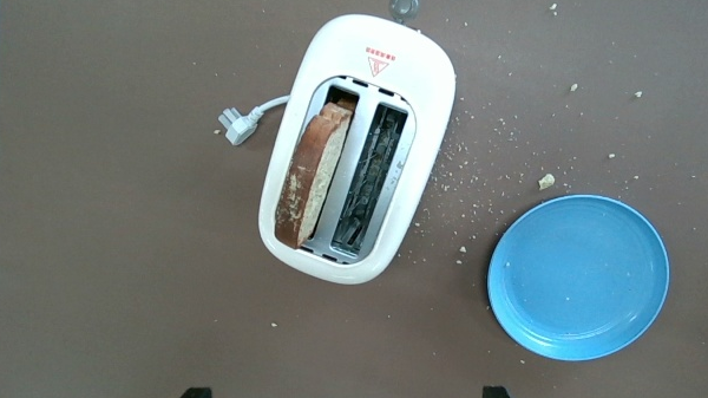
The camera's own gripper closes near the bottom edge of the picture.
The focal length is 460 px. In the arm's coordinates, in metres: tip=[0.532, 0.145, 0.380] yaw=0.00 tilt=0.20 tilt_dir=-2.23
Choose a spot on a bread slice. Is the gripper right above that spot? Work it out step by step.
Bread slice: pixel (315, 160)
Spot straight below the gripper: (399, 231)
Gap right in the image ~ -0.049 m
Gap up in the image ~ 0.068 m
Image right, in the arm's axes = (cos(yaw), sin(yaw)) = (cos(0.00), sin(0.00)) = (1.000, 0.000)
Image up, in the arm's axes = (-sin(yaw), cos(yaw)) = (0.000, 1.000)
Move = gap right * image right + gap up * image up = -0.049 * (1.000, 0.000) + 0.068 * (0.000, 1.000) = (-0.049, 0.068) m
New position = tip + move = (0.532, 0.145) + (-0.049, 0.068) = (0.483, 0.213) m
Distance to move = sqrt((-0.049)**2 + 0.068**2) = 0.084 m
Lined up (within 0.02 m)? 0.084 >= 0.02, so no
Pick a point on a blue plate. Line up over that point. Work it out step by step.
Blue plate: pixel (579, 272)
Spot straight below the gripper: (399, 231)
Gap right in the image ~ 0.198 m
Gap up in the image ~ -0.089 m
Image right, in the arm's axes = (cos(yaw), sin(yaw)) = (cos(0.00), sin(0.00)) = (1.000, 0.000)
Image up, in the arm's axes = (-sin(yaw), cos(yaw)) = (0.000, 1.000)
Move = gap right * image right + gap up * image up = 0.198 * (1.000, 0.000) + (-0.089) * (0.000, 1.000) = (0.198, -0.089) m
New position = tip + move = (0.532, 0.145) + (0.198, -0.089) = (0.730, 0.056) m
Distance to move = sqrt(0.198**2 + (-0.089)**2) = 0.217 m
Lined up to begin with (within 0.02 m)? 0.217 >= 0.02, so no
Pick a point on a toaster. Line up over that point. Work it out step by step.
Toaster: pixel (375, 64)
Spot straight below the gripper: (399, 231)
Gap right in the image ~ -0.017 m
Gap up in the image ~ 0.133 m
Image right, in the arm's axes = (cos(yaw), sin(yaw)) = (cos(0.00), sin(0.00)) = (1.000, 0.000)
Image up, in the arm's axes = (-sin(yaw), cos(yaw)) = (0.000, 1.000)
Move = gap right * image right + gap up * image up = -0.017 * (1.000, 0.000) + 0.133 * (0.000, 1.000) = (-0.017, 0.133) m
New position = tip + move = (0.532, 0.145) + (-0.017, 0.133) = (0.515, 0.278) m
Distance to move = sqrt((-0.017)**2 + 0.133**2) = 0.134 m
Lined up to begin with (within 0.02 m)? 0.134 >= 0.02, so no
